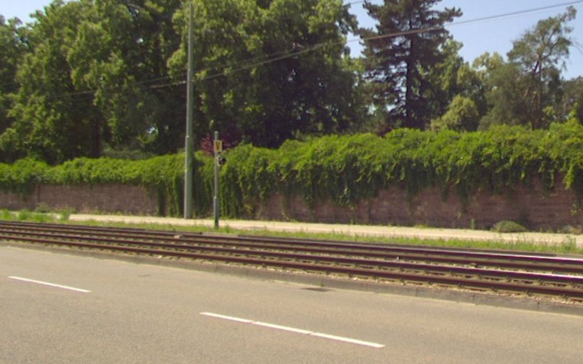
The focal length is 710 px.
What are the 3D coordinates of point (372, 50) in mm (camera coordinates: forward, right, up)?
(54429, 6375, 9940)

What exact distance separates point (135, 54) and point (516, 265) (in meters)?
37.0

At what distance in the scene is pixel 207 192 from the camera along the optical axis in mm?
35305

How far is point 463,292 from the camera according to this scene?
11145 mm

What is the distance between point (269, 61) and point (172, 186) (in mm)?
7960

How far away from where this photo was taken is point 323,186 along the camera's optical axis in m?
28.8

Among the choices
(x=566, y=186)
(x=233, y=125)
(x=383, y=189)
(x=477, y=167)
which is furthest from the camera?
(x=233, y=125)

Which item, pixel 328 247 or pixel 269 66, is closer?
pixel 328 247

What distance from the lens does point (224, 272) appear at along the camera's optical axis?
13.8 meters

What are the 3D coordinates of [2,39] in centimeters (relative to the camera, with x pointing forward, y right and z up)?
(6455, -2438, 1192)

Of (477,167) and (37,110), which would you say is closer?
(477,167)

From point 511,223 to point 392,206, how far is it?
522 cm

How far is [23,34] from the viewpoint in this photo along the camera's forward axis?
65822 mm

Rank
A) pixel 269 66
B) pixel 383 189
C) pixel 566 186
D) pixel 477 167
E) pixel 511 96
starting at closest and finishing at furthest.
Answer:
pixel 566 186, pixel 477 167, pixel 383 189, pixel 269 66, pixel 511 96

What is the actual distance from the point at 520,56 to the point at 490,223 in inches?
1424

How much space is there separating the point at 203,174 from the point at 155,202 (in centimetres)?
471

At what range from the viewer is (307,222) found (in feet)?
98.8

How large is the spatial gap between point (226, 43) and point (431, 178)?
16.4 m

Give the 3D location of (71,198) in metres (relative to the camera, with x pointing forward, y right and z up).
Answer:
(46.47, -13.45, -0.96)

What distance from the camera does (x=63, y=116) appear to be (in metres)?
52.8

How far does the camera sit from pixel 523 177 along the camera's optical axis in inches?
873

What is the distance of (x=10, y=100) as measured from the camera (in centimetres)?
5618

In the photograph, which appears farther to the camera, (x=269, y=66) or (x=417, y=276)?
(x=269, y=66)
